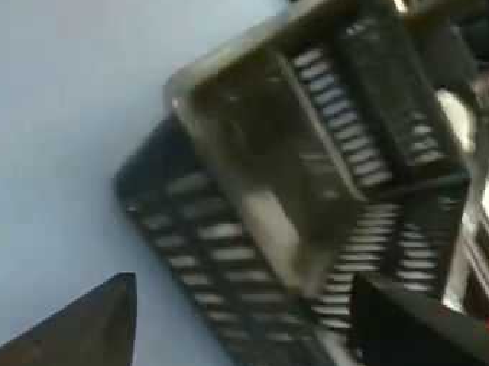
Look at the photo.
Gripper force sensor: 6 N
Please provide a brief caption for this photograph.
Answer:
Blurred wrist-camera view of a dark basket
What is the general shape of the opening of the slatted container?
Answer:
The opening of the container is roughly rectangular.
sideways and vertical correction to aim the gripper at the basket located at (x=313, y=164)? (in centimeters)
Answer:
Right by 3.9 centimetres, up by 0.3 centimetres
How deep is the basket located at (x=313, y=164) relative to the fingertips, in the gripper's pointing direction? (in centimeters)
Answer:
About 10.1 centimetres
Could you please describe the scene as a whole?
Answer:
A dark plastic basket with slotted sides appears tilted in the frame, resting on a pale bluish surface. Dark gripper fingers are visible along the lower edge, and several indistinct objects lie at the right. The entire image is noticeably blurred.
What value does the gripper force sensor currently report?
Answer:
The gripper force sensor reports 6 N.
